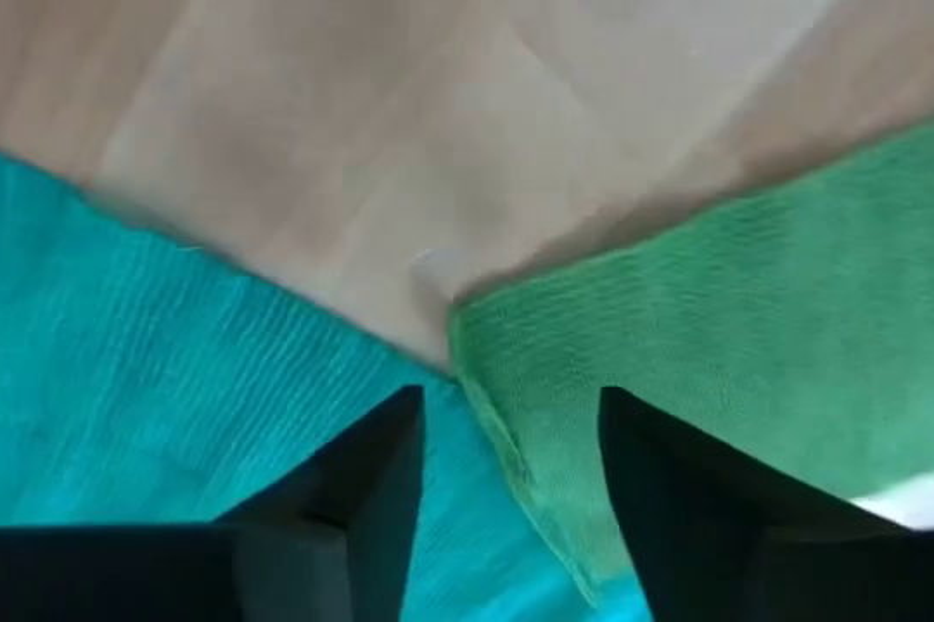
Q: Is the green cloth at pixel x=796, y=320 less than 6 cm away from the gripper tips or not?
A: No.
